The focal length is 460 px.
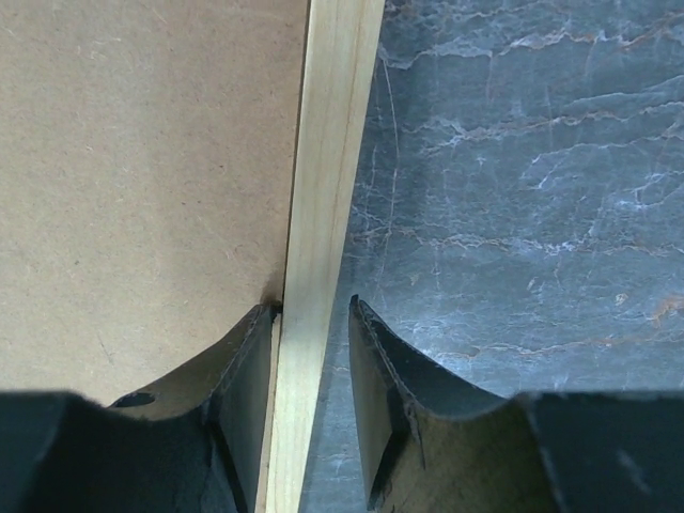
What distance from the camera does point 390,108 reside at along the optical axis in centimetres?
12.4

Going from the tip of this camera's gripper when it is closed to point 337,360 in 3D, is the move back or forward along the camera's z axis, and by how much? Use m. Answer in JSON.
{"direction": "forward", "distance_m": 0.029}

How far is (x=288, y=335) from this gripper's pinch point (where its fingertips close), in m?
0.012

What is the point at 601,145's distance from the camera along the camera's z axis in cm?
13.2

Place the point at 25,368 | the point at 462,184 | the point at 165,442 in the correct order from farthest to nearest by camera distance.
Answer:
the point at 25,368
the point at 462,184
the point at 165,442

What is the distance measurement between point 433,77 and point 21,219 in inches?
4.84

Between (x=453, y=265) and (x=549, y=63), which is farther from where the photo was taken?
(x=453, y=265)

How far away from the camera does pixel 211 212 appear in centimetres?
13.2

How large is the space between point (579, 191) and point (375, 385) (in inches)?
3.58

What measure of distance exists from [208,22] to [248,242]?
6.0 cm

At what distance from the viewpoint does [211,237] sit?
0.136 metres

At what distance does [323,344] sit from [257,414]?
0.143 ft

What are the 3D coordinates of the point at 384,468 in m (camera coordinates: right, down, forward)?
(0.007, 0.038, 0.082)

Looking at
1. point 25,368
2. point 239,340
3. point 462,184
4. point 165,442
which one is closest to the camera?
point 165,442

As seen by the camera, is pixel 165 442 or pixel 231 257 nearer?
pixel 165 442

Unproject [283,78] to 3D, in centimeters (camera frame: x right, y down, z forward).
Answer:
(-1.4, -4.3, 11.2)

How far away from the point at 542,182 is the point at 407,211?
3.9 cm

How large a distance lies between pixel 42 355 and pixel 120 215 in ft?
0.236

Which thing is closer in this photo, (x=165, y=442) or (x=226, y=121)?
(x=165, y=442)

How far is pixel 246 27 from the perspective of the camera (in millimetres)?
106

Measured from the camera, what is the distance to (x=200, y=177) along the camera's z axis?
0.412 feet

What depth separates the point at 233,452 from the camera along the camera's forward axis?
0.083 metres

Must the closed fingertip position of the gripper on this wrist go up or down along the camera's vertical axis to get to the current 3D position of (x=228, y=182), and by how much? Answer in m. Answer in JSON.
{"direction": "up", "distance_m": 0.038}

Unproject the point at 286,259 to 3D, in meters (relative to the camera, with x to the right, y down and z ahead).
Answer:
(-0.017, 0.001, 0.139)

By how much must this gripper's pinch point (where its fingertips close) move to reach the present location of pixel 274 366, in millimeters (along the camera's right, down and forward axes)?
(-14, 22, 17)

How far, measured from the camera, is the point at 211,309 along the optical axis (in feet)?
0.499

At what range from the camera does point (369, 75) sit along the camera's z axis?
4.33 inches
